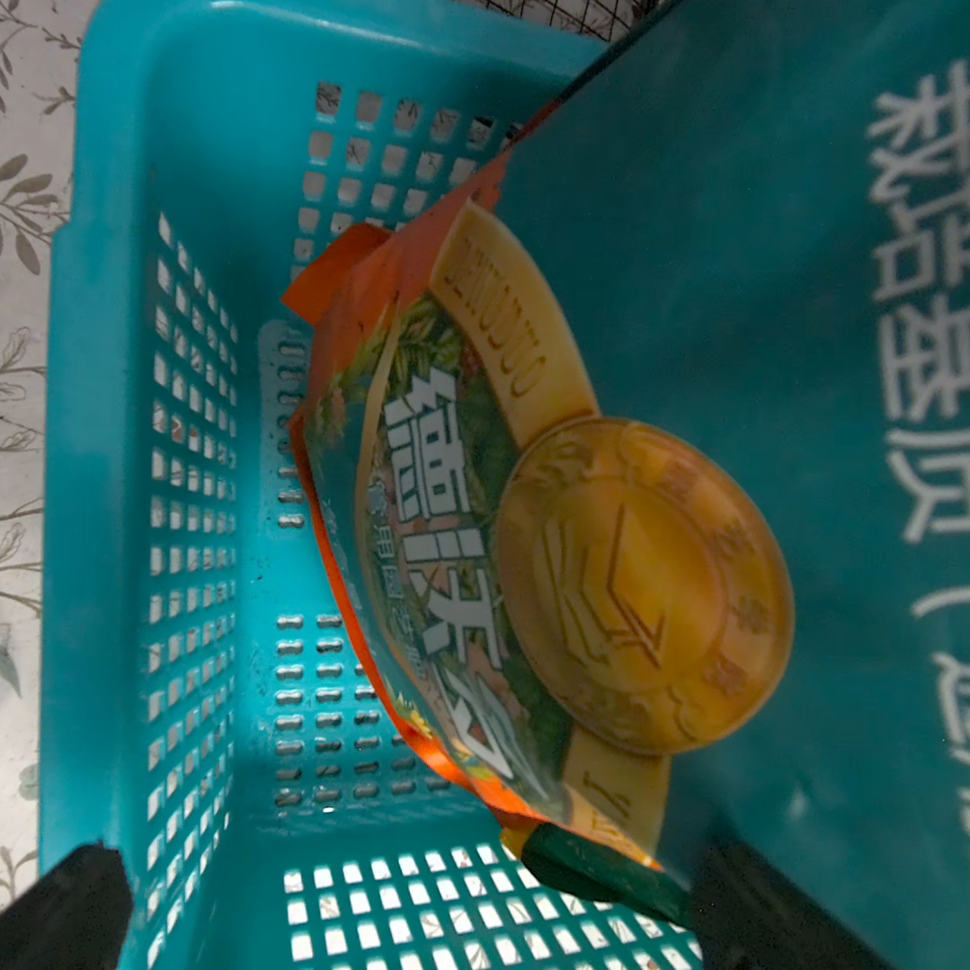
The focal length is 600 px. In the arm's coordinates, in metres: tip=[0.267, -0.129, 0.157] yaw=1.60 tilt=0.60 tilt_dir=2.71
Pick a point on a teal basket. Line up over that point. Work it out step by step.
Teal basket: at (345, 933)
Where the gripper would land: (292, 690)
Error right in the picture ≈ 0.012 m
Error up in the picture ≈ -0.065 m
Picture right, in the arm's axes = (cos(yaw), sin(yaw)) = (cos(1.60), sin(1.60)) = (-0.029, 1.000)
Picture up, in the arm's axes = (-sin(yaw), cos(yaw)) = (-1.000, -0.029)
Move = error right * picture right + error up * picture up = 0.012 * (-0.029, 1.000) + (-0.065) * (-1.000, -0.029) = (0.065, 0.014) m
Target = tip + move = (0.267, -0.129) + (0.065, 0.014) = (0.332, -0.115) m
Length of the move = sqrt(0.065^2 + 0.014^2) = 0.066 m
Lined up already (within 0.02 m)? 0.066 >= 0.02, so no
